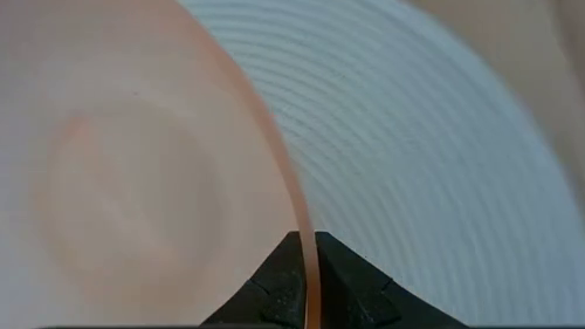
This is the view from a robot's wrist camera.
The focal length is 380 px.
Question: From where this photo was taken, how far away is the spot at column 198, row 158?
Answer: 154 mm.

Question: What's the straight distance from the spot at column 436, row 168 over to the spot at column 290, row 132?
Answer: 66 mm.

Question: Find out if the spot at column 436, row 168 is farther than 100 mm from the camera
Reply YES or NO.
Answer: YES.

Question: How far off is the spot at column 84, row 306 from whoever took this picture?
Answer: 152 mm.

Question: Find the depth of the spot at column 290, row 132.
Answer: 178 mm.

Question: What depth does the camera see the spot at column 329, row 198 at?
Answer: 173 mm.

Question: Report the depth value at the spot at column 221, row 54.
Answer: 185 mm.

Question: Along the viewing direction, how far away is the spot at column 350, row 241?
Answer: 170 mm.

